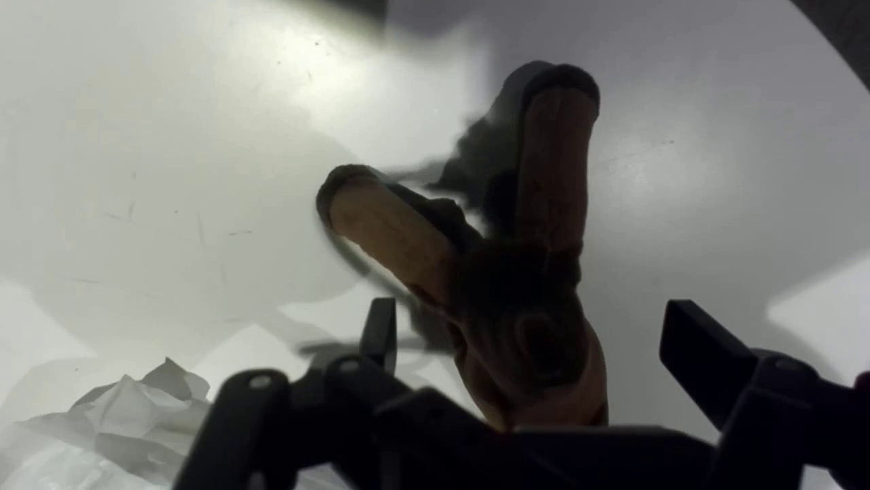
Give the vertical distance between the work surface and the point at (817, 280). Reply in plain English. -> It's 0.0 centimeters up.
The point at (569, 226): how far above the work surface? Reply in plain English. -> Its height is 5.3 centimeters.
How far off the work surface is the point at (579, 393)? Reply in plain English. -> It's 7.7 centimeters up.
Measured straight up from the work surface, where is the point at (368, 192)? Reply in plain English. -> It's 3.2 centimeters up.
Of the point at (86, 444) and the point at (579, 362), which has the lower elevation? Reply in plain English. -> It's the point at (86, 444).
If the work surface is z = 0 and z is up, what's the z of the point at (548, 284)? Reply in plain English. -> Its height is 6.2 centimeters.
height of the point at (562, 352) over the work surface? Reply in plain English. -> Its height is 7.6 centimeters.
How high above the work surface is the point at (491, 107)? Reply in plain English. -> It's 0.0 centimeters up.
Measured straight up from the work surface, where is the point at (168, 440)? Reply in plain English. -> Its height is 3.4 centimeters.
